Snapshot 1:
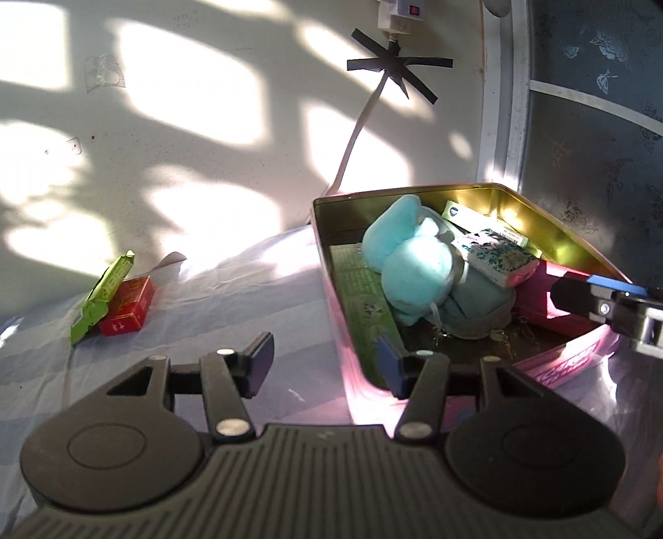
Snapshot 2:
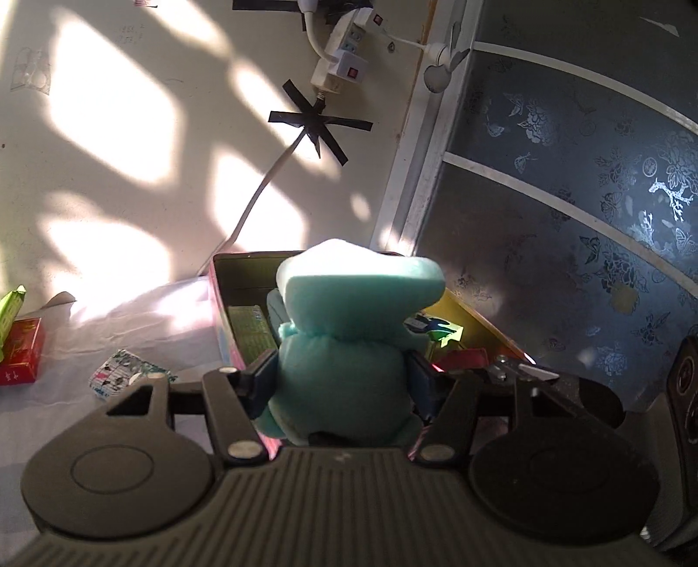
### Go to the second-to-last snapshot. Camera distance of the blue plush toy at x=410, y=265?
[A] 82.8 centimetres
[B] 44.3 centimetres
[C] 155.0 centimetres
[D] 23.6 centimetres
[D]

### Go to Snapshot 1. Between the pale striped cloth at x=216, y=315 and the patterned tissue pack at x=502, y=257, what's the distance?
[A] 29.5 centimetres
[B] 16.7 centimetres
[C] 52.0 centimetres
[A]

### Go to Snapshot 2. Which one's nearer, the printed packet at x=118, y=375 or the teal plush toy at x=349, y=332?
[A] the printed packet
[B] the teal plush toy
[B]

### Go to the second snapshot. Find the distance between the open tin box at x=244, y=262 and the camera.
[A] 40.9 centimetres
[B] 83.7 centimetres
[A]

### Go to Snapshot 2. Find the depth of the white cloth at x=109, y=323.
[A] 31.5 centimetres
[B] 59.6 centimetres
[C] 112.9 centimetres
[A]

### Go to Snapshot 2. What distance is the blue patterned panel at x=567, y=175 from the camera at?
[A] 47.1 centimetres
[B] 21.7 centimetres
[A]

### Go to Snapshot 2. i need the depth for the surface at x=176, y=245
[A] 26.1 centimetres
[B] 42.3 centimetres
[B]

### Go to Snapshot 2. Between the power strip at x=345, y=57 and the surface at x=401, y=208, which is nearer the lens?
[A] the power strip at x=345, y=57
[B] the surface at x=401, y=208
[A]

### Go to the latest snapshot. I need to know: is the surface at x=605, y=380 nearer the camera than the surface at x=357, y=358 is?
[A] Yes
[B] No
[B]

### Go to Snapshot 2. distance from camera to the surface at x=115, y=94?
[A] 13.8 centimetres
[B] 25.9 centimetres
[B]

